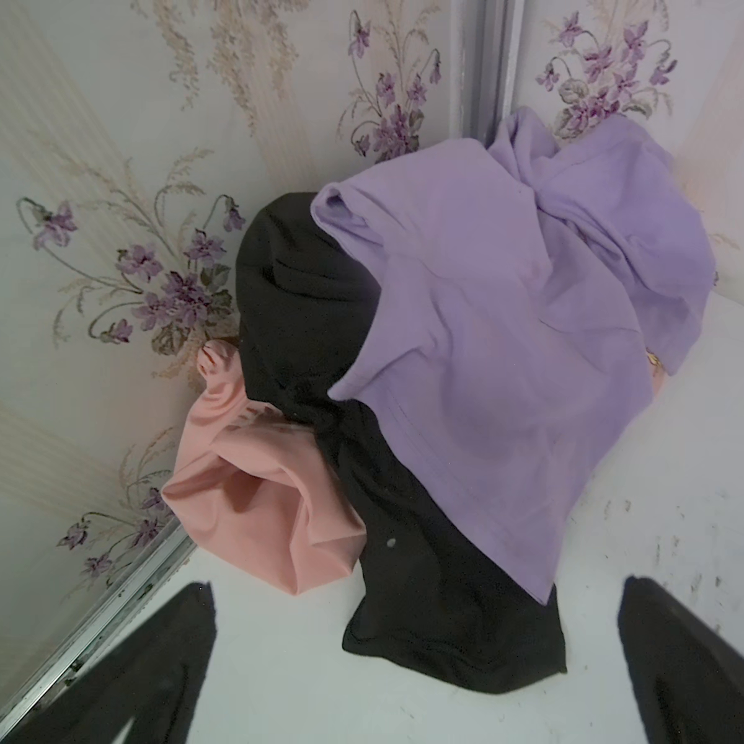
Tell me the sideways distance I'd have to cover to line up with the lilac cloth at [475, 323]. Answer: 3.9 cm to the right
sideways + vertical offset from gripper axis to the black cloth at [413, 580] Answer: 0.1 cm to the left / 11.5 cm down
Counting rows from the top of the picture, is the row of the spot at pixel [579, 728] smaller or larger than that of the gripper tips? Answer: larger
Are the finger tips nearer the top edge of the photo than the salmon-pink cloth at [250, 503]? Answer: no
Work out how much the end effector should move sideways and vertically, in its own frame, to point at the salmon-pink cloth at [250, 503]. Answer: 10.9 cm to the left / 11.2 cm down
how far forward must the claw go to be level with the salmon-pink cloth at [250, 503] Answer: about 14.9 cm
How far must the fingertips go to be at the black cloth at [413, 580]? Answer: about 15.0 cm
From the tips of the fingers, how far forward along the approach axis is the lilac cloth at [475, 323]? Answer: about 19.0 cm
